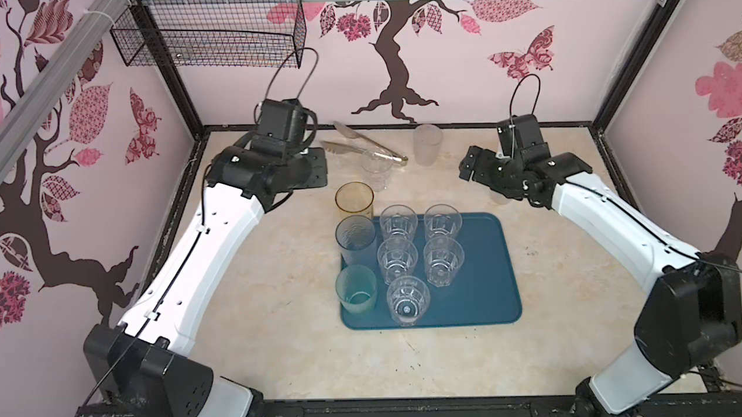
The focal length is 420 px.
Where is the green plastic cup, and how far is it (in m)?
(356, 284), 0.866 m
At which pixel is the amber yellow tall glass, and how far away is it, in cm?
(352, 197), 91.7 cm
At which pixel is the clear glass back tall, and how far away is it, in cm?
(428, 138), 111.2 cm
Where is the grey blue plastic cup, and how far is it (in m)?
(355, 234), 0.920 m
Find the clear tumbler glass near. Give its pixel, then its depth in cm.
(440, 255), 94.9 cm
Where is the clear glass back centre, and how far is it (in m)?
(377, 169), 1.124 m
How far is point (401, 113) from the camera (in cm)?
124.4
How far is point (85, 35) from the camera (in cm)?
75.8
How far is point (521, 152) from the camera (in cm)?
66.5
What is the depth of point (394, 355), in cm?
84.4
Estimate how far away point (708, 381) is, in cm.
82.5
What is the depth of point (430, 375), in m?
0.82
